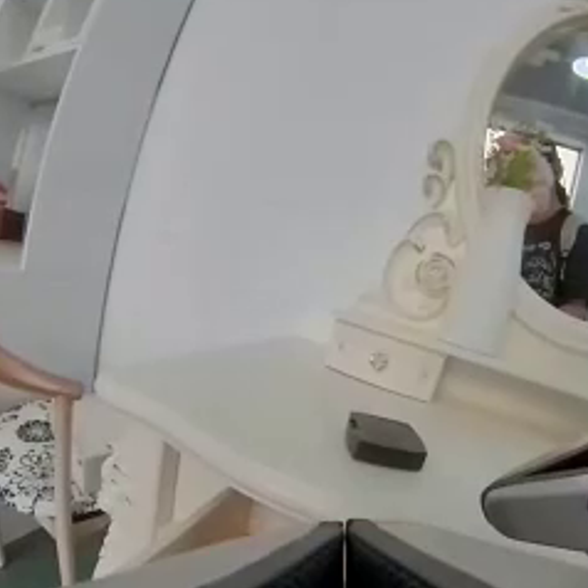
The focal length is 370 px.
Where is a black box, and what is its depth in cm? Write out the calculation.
Location: (389, 443)
Edges: (346, 433), (425, 453)
Apparent size = √((425 - 346)² + (453 - 433)²) = 81 px
Real size ≈ 7.0 cm
Distance = focal length · real size / apparent size = 370 · 7.0 / 81 = 32.0 cm
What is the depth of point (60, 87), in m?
0.832
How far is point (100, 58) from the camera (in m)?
0.616
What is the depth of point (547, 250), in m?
0.570
